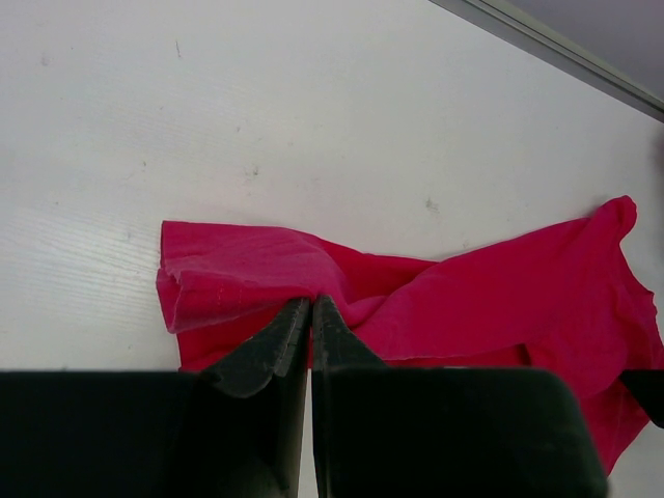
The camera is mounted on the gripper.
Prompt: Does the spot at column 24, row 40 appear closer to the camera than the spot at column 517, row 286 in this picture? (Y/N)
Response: Y

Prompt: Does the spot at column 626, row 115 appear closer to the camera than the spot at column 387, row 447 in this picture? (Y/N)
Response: N

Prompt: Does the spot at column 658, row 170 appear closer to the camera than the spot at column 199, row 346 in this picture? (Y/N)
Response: N

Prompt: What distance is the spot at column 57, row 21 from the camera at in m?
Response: about 0.340 meters

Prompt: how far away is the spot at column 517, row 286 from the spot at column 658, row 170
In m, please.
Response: about 0.366 meters

